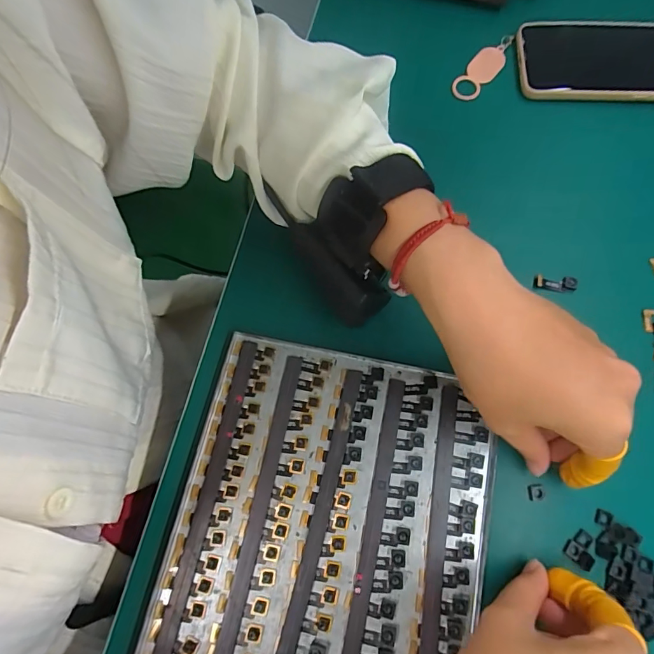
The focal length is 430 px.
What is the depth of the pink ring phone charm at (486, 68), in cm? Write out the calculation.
Endpoints: (513, 35), (456, 98)
True span ≈ 7.2 cm
Span in pixels = √((513 − 456)² + (98 − 35)²) = 85 px
Depth = focal length × true span ÷ span in pixels = 430 × 7.2 ÷ 85 = 36.4 cm
